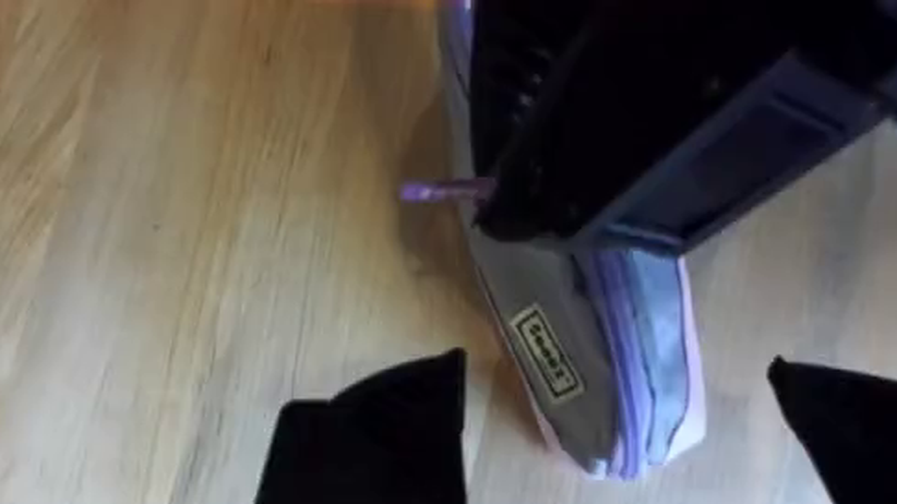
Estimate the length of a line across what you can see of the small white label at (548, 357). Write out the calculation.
Real span ≈ 4.0 cm
Edges: (524, 311), (570, 397)
Span in pixels = √((570 - 524)² + (397 - 311)²) = 98 px
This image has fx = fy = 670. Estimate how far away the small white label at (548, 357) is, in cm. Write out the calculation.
Distance from the camera = focal length · real span / span in pixels = 670 · 4.0 / 98 = 27.3 cm
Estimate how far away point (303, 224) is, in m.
0.335
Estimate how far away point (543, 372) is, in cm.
27.9
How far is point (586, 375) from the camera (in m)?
0.263
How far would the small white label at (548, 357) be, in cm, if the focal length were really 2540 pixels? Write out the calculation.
Distance from the camera = focal length · real span / span in pixels = 2540 · 4.0 / 98 = 103.7 cm
